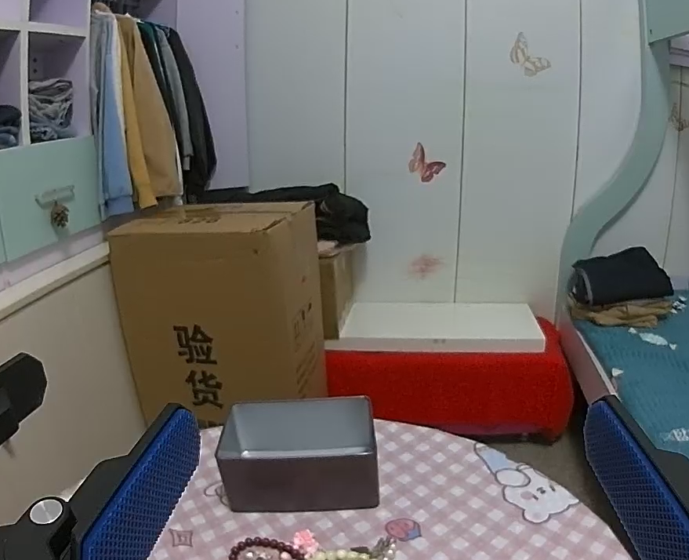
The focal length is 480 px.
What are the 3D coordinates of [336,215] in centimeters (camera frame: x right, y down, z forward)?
(-2.4, -19.3, 144.1)

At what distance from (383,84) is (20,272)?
4.070ft

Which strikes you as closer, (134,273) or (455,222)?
(134,273)

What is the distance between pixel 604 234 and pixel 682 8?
0.84 meters

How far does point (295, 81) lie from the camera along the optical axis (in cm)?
158.2

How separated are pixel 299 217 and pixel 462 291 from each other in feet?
2.60

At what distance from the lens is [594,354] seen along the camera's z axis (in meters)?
1.27

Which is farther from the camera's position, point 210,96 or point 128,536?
point 210,96

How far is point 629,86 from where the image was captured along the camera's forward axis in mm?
1369

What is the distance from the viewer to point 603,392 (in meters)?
1.13

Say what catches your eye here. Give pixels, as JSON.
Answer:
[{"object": "open grey metal box", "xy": [300, 455]}]

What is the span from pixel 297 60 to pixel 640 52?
1.21 metres

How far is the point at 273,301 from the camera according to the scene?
1.04 m

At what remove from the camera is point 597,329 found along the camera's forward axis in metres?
1.35

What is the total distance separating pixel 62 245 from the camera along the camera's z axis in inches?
42.11

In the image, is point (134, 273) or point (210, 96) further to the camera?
point (210, 96)

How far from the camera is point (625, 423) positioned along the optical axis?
8.8cm

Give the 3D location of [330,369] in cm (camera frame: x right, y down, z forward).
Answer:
(-4.5, 27.6, 147.8)
